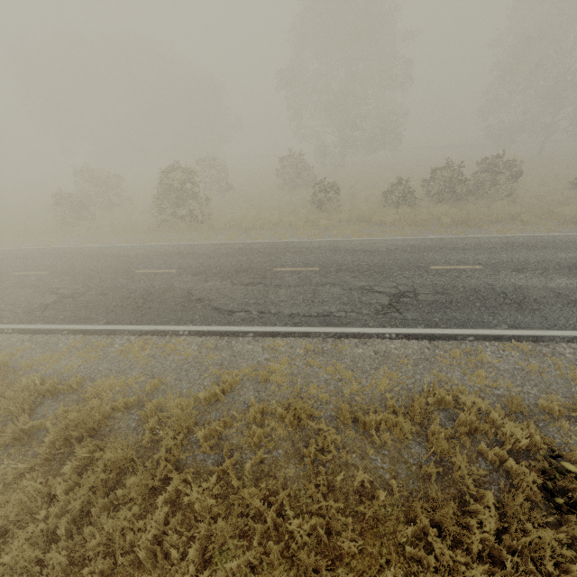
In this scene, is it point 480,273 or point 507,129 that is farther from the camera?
point 507,129

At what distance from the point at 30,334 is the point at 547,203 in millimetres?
25225

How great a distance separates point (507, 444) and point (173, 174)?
18.3 m

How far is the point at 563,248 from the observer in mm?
11414

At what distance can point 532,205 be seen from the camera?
1723cm

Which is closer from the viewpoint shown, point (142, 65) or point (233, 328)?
point (233, 328)

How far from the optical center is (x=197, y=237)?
1630 cm

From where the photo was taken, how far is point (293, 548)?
4.09 m

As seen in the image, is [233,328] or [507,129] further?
[507,129]

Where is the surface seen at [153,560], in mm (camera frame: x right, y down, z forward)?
(-1916, 3864, 4102)

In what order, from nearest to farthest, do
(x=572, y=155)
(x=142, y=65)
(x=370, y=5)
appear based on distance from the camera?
1. (x=370, y=5)
2. (x=572, y=155)
3. (x=142, y=65)

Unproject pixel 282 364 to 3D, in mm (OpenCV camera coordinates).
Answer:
(-145, 1887, 7145)

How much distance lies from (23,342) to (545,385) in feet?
44.9

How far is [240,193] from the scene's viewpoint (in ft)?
84.9

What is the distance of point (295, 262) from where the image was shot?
11.8 meters

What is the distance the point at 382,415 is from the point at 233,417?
299cm

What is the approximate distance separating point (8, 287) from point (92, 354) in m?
7.02

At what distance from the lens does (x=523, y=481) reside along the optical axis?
4.46 meters

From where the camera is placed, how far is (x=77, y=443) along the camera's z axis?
5379 mm

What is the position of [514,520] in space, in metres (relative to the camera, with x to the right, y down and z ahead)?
(3.35, 3.45, 4.29)

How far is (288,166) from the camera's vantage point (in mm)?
23750

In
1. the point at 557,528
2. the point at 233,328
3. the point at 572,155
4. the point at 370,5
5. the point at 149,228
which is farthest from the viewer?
the point at 572,155
